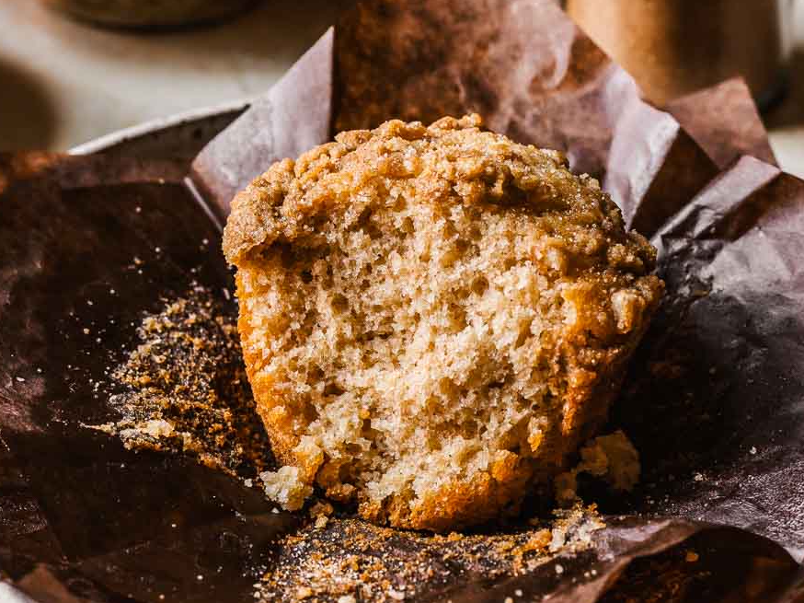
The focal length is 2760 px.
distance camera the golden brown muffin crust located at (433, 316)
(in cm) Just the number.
42.8

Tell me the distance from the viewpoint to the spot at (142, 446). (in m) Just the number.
0.427

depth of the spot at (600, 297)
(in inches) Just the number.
16.7

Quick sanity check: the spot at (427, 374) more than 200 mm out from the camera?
yep

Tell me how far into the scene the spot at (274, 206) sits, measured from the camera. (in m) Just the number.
0.435

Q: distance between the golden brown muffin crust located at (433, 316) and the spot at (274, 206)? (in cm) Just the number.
3.1

